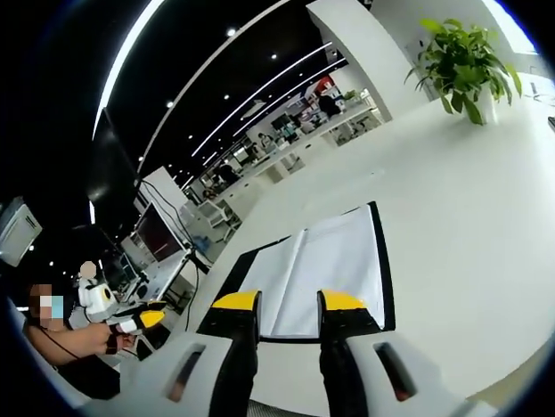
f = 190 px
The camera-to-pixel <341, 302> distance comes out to 8.9 cm.
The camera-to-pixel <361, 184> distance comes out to 52.3 cm.
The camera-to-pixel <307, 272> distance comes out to 35.2 cm.
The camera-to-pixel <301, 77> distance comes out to 538.4 cm.
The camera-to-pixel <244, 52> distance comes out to 270.8 cm.
